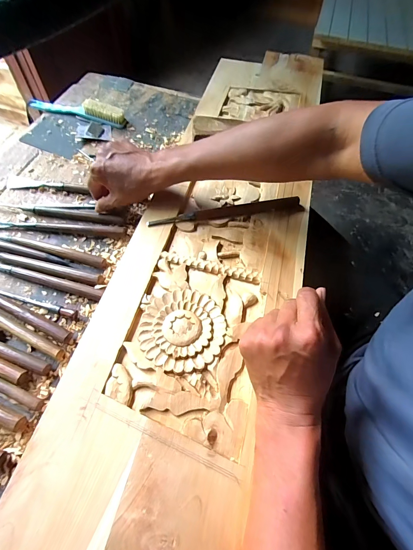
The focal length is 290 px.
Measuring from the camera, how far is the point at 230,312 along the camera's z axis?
1.221ft

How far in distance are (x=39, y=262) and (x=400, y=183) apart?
0.489 metres

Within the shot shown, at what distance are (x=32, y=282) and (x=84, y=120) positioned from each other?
40.5 cm

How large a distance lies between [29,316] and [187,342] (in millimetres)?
231

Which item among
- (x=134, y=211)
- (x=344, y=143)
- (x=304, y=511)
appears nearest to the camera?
(x=304, y=511)

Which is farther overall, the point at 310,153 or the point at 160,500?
the point at 310,153

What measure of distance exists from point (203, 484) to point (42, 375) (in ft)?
0.803

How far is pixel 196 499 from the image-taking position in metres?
0.271

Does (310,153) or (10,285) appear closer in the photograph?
(310,153)

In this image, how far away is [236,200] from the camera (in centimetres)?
47.8

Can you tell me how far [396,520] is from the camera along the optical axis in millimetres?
247

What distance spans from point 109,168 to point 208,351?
0.296 m

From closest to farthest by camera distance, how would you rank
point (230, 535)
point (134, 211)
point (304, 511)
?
point (304, 511) → point (230, 535) → point (134, 211)

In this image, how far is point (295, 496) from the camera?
0.767 ft

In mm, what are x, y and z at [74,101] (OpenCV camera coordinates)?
(-311, -408, 670)

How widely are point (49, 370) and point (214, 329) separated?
223 mm

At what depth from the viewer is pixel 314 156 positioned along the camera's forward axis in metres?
0.346

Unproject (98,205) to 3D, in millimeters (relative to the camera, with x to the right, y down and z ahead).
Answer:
(-183, -117, 480)

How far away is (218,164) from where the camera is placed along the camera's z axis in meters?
0.383

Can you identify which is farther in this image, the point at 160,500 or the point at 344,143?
the point at 344,143

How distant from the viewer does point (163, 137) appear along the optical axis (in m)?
0.632

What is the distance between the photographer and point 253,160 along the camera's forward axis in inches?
14.61

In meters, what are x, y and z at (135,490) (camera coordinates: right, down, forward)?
(-0.068, 0.205, 0.272)
